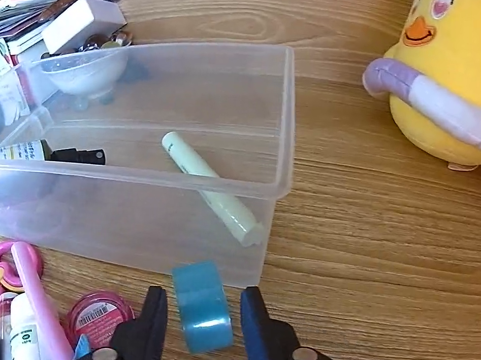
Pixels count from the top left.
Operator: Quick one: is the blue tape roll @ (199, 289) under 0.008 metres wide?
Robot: No
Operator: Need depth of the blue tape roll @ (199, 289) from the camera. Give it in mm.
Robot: Roughly 121 millimetres from the viewpoint.
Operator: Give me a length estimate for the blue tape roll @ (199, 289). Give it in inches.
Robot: Maybe 1.5 inches.
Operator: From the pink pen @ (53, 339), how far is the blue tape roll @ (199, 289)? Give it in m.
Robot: The distance is about 0.066 metres.
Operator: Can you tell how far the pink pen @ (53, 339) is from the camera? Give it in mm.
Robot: It's 115 millimetres away.
